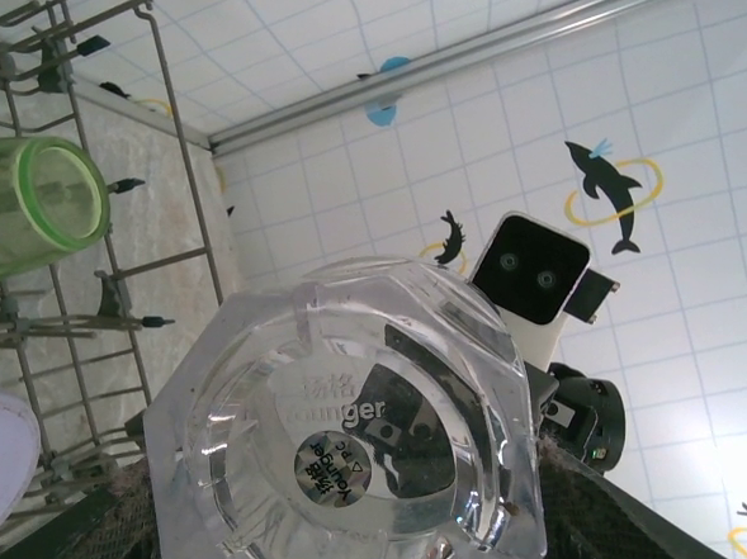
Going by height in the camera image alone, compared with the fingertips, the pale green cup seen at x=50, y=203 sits higher.
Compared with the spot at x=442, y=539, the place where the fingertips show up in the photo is higher.
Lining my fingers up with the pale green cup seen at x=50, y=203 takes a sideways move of 6.3 inches to the left.
